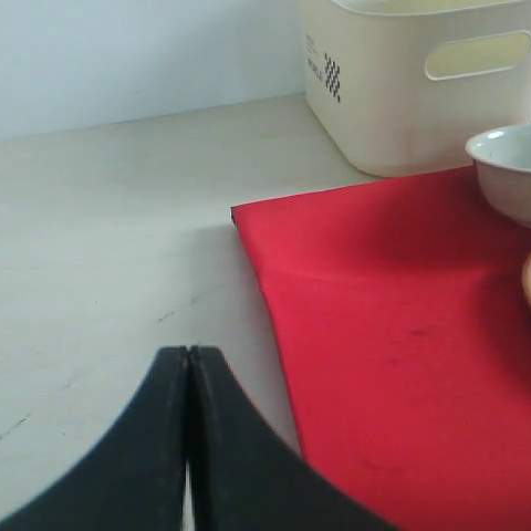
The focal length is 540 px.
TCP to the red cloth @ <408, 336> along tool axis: 0.180m
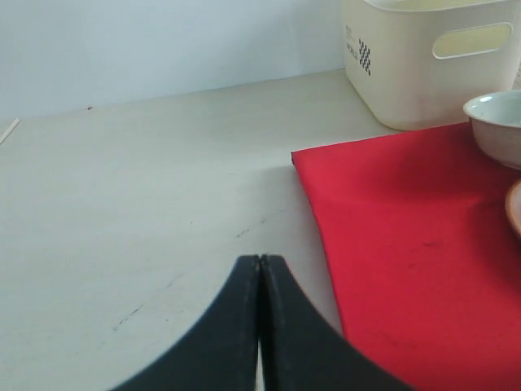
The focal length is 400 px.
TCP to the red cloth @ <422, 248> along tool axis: 0.179m
